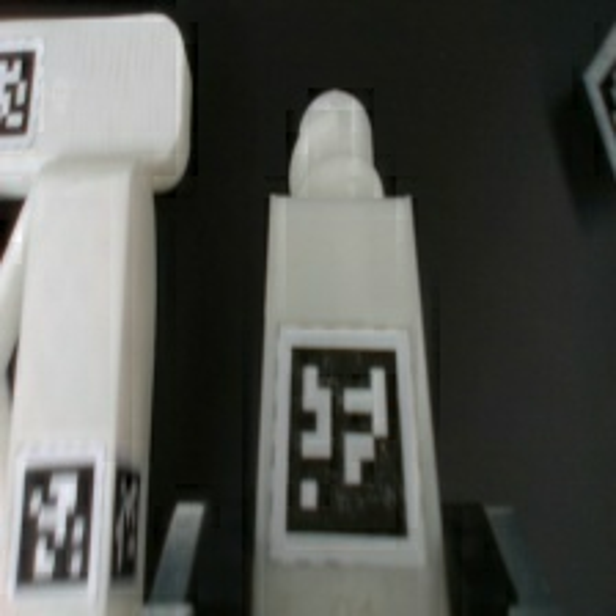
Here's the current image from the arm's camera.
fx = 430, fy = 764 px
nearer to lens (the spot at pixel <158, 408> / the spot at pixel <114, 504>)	The spot at pixel <114, 504>
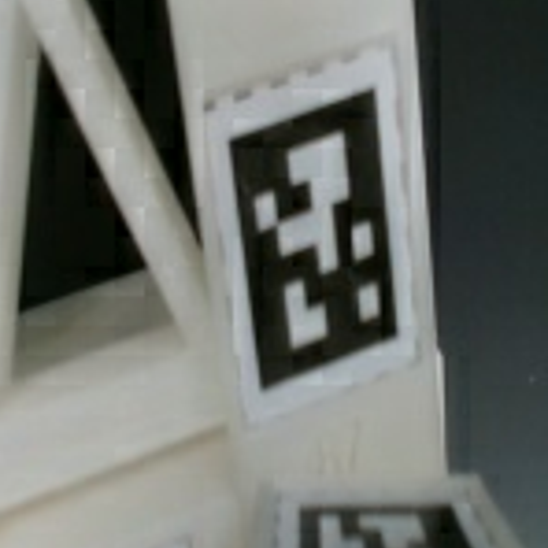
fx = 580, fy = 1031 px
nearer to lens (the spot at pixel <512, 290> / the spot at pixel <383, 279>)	The spot at pixel <383, 279>
